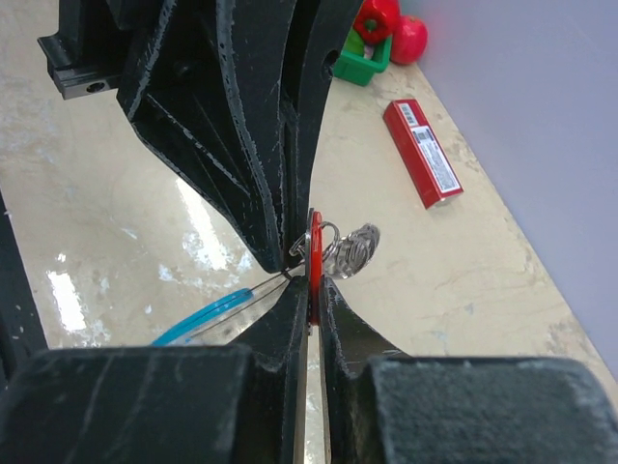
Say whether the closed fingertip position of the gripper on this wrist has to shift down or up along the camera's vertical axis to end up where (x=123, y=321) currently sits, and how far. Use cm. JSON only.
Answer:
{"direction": "down", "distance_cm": 8.1}

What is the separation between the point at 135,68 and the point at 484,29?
645mm

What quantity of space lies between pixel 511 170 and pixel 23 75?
75.1 centimetres

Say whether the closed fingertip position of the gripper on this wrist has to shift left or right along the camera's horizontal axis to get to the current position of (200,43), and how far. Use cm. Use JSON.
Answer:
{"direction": "left", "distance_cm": 3.3}

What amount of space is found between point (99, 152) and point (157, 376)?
0.565 metres

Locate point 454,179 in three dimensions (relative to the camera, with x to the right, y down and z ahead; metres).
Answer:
(0.219, -0.093, 0.602)

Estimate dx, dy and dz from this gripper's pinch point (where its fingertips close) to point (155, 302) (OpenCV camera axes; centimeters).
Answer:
(-19.4, 6.0, 31.2)

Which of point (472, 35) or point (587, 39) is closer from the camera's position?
point (587, 39)

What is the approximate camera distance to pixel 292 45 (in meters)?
0.106

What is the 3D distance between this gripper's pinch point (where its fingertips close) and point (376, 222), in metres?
0.446

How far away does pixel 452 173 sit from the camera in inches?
23.82

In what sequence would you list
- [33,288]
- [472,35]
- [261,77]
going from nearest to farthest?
[261,77], [33,288], [472,35]

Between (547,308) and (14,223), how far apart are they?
2.528ft

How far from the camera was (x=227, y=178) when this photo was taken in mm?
143

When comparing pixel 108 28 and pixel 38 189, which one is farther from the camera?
pixel 38 189

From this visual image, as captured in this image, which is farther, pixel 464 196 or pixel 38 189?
pixel 464 196

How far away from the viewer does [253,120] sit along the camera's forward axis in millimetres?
106

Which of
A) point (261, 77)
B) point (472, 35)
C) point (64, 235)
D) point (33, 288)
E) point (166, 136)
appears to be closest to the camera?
point (261, 77)

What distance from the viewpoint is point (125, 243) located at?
476mm

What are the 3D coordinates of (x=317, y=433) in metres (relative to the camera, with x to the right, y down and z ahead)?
(0.001, 0.236, 0.457)

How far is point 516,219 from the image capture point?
2.174 feet

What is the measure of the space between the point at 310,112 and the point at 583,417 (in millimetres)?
109

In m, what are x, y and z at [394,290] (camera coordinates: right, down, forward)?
(0.113, 0.076, 0.553)

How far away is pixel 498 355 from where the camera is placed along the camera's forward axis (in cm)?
56.1

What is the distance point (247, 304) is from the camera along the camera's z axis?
489 mm

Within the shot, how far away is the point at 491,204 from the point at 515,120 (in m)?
0.142

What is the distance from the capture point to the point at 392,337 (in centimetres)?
8.6
